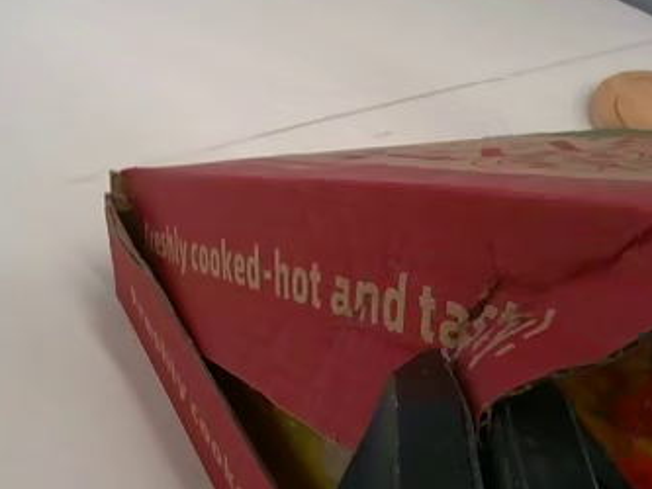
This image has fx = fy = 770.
- Find the distance between the point at x=625, y=90 and the camera. Use a full sentence.
- From the lens, the point at x=625, y=90 is about 50.4 cm away.
- camera to the point at x=251, y=351 longer than camera to the point at x=506, y=245? Reply YES or NO.
- YES
- Say which is more distant from the camera: the point at x=128, y=272 or the point at x=431, y=83. Use a full sentence.
- Depth comparison of the point at x=128, y=272 and the point at x=431, y=83: the farther is the point at x=431, y=83.
- what is distance of the point at x=508, y=87 to the camera
Use a full sentence.
- From the lens, the point at x=508, y=87 is about 48.4 cm away.
